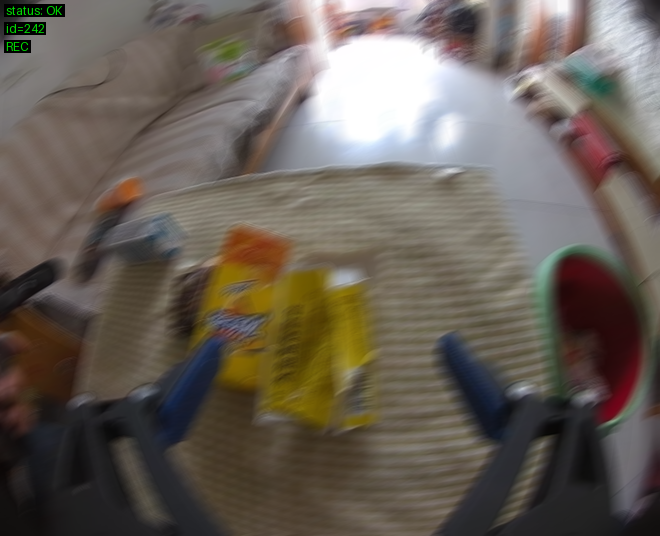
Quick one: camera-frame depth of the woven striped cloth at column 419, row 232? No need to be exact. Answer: 25 centimetres
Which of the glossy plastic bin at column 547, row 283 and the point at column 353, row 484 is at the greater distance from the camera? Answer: the glossy plastic bin at column 547, row 283
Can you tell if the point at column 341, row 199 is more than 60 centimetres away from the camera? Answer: no
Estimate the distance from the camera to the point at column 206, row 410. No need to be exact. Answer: 19 centimetres
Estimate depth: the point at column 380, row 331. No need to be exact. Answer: 21 centimetres
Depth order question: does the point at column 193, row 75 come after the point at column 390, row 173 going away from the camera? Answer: yes
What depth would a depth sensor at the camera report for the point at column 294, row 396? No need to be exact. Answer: 16 centimetres
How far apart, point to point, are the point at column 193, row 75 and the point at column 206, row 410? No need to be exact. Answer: 149 centimetres
